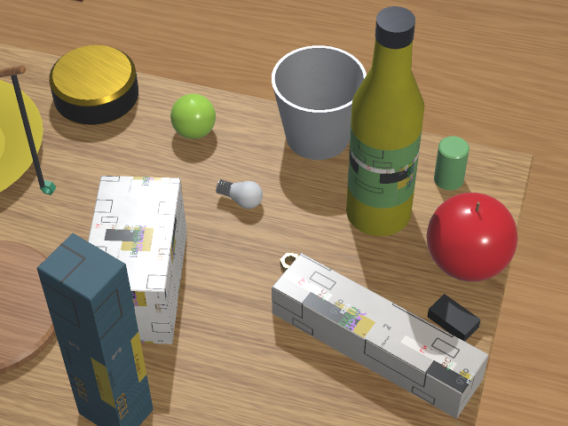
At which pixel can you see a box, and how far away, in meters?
(97, 333), 0.791 meters

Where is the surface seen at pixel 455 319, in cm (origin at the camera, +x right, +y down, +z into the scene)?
(14.4, 9.0, 97.1)

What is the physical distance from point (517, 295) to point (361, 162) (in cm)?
101.5

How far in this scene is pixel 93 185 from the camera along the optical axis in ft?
3.558

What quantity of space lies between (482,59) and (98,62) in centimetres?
129.2

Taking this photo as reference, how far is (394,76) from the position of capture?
0.909 meters

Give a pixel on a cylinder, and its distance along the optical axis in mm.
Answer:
(451, 162), 1046 mm

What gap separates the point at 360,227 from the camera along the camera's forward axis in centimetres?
104.3

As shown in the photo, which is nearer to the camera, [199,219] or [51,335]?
[51,335]

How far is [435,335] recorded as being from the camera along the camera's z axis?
92.8 centimetres

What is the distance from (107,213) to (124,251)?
4.4cm

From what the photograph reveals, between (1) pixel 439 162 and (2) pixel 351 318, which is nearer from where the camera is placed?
(2) pixel 351 318

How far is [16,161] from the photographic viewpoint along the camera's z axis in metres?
1.088

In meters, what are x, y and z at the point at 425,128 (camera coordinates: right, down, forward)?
(0.266, -0.159, 2.167)

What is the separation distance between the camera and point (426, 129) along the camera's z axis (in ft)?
7.106

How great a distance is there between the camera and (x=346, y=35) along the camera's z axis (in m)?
2.332

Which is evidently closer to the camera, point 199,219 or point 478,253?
point 478,253

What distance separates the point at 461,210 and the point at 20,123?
17.27 inches

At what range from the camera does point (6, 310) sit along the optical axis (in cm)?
97.8
